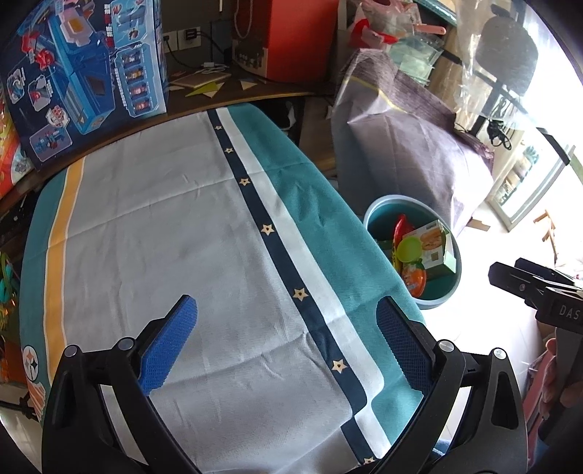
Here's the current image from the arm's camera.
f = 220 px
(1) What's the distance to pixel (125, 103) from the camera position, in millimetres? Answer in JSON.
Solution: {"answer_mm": 328}
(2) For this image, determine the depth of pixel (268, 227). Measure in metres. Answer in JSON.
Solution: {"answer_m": 0.282}
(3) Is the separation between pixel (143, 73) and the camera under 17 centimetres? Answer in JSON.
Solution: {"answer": false}
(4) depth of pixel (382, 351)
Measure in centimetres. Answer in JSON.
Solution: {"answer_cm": 20.8}
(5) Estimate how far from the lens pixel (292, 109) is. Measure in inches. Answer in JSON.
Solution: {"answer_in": 23.1}
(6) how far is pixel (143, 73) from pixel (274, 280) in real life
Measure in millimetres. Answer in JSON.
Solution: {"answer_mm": 477}
